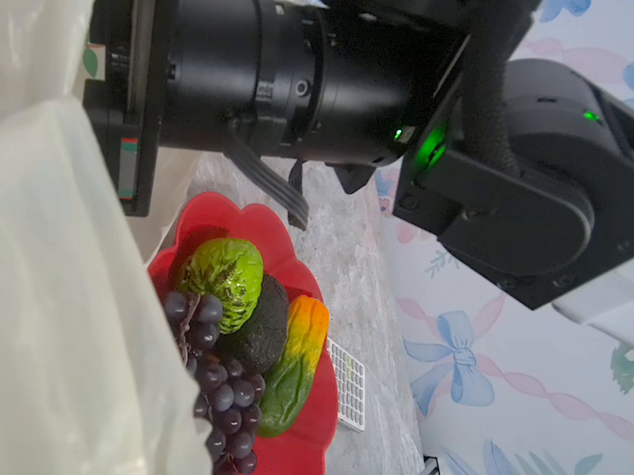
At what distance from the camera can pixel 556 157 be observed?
16.4 cm

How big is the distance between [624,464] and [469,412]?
0.587 feet

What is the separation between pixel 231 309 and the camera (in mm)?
294

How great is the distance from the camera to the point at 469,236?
0.563 ft

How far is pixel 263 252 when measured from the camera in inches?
15.46

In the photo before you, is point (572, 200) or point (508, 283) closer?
point (572, 200)

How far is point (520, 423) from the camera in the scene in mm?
756

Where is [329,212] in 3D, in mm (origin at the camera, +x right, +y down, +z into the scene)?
(8, -31, 629)

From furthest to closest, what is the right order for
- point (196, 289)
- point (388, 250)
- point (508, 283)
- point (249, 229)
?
point (388, 250) > point (249, 229) > point (196, 289) > point (508, 283)

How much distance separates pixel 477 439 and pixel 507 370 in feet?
0.38

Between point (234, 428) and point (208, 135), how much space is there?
20.6 centimetres

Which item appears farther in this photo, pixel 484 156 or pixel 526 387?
pixel 526 387

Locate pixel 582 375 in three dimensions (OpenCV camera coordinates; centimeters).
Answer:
(35.3, 18.4, 73.1)

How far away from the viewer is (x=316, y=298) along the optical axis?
1.362ft

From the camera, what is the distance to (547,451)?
29.08 inches

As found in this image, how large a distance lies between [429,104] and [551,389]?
684 millimetres

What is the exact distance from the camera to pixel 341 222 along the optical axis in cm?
66.1

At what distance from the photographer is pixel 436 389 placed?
0.81 metres

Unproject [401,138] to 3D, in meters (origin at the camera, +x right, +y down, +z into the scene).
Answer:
(0.029, -0.036, 0.182)

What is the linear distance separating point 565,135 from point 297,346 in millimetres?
265

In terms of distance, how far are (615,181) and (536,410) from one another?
0.67m

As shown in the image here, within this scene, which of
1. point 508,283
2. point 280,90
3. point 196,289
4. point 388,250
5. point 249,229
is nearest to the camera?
point 280,90

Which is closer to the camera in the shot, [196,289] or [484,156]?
[484,156]
